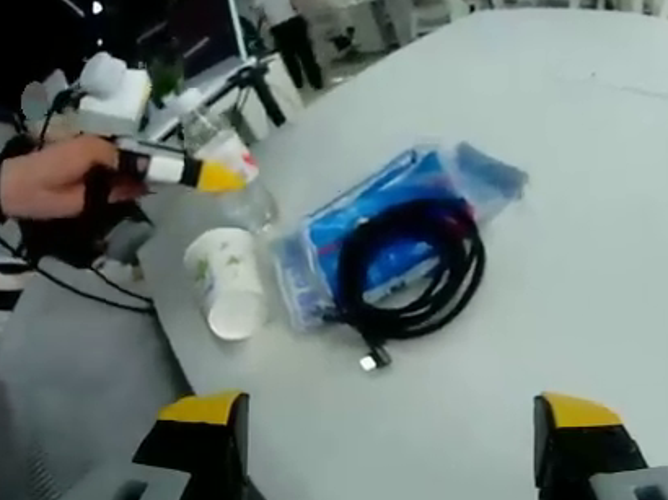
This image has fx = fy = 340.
**Question:** Does the camera see the cup located at 222,284 from a shorter distance than the bottle located at 245,199? Write 1 for yes and 0 for no.
**Answer:** 1

**Question:** Of the point at 217,311 and the point at 326,100, which one is farther from the camera? Tell me briefly.
**Answer:** Looks like the point at 326,100.

**Question:** I'm trying to tell which is farther from the camera, the packet located at 408,181 or the point at 245,183. Tell me briefly.
**Answer:** That's the point at 245,183.

**Question:** Of the point at 450,144 and the point at 429,191, which sits deeper in the scene? Tell me briefly.
**Answer:** Farther: the point at 450,144

**Question:** Please tell me the depth of the point at 331,49 as seen from the camera. (Unit: cm) Tell me briefly.
**Answer:** Around 395.1cm.

**Question:** If I drew a straight line from the cup located at 222,284 to the bottle located at 245,199, how long would it be? (Unit: cm) Tell me briefly.
**Answer:** Somewhere around 12.3cm.

**Question:** At what distance from the camera does the point at 602,463 appear? (Unit: cm) Tell me briefly.
**Answer:** Estimated at 5.2cm.

**Question:** Distance, the point at 602,463 to the packet located at 408,181? (Unit: cm) Tell me briefly.
**Answer:** About 24.7cm apart.

